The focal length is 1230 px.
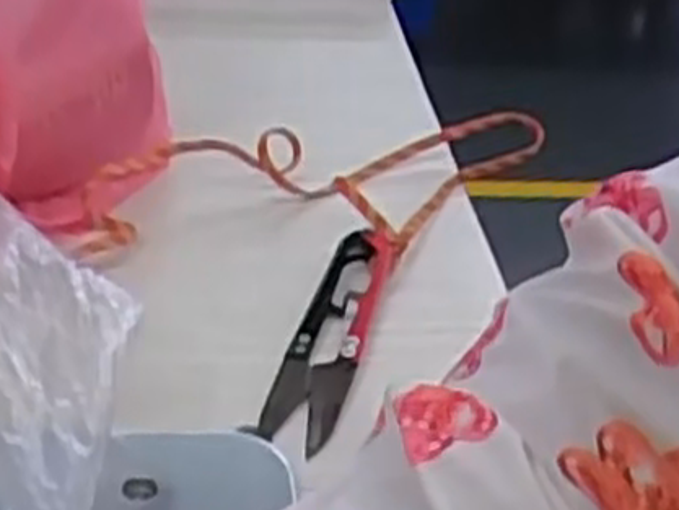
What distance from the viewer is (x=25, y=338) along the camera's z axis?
293 millimetres

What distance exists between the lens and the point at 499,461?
21.8 cm

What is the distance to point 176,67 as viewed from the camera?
0.585 m

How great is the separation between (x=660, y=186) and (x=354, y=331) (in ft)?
0.416

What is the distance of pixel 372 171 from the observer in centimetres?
47.1

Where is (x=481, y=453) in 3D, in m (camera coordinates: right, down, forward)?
(0.025, 0.035, 0.220)

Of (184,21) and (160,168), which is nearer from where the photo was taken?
(160,168)

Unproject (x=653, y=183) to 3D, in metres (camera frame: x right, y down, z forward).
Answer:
(0.072, -0.016, 0.283)

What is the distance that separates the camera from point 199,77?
1.935 feet

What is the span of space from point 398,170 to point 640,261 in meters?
0.229

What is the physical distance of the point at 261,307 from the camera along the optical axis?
0.395 metres

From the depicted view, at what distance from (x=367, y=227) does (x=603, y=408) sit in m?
0.189

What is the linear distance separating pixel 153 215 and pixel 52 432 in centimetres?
16.4

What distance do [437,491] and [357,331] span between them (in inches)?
6.61

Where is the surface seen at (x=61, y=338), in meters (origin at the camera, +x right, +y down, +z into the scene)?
(-0.068, 0.020, 0.300)

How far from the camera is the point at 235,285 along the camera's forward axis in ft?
1.323

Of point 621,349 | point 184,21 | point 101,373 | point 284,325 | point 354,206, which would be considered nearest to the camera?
point 621,349

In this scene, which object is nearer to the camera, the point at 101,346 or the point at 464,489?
the point at 464,489

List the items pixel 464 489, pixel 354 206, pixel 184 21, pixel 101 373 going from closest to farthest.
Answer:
1. pixel 464 489
2. pixel 101 373
3. pixel 354 206
4. pixel 184 21

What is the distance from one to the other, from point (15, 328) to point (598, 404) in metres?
0.139

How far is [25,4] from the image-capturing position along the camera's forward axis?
399 millimetres

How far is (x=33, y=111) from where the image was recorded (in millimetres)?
403

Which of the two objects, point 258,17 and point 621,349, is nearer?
point 621,349
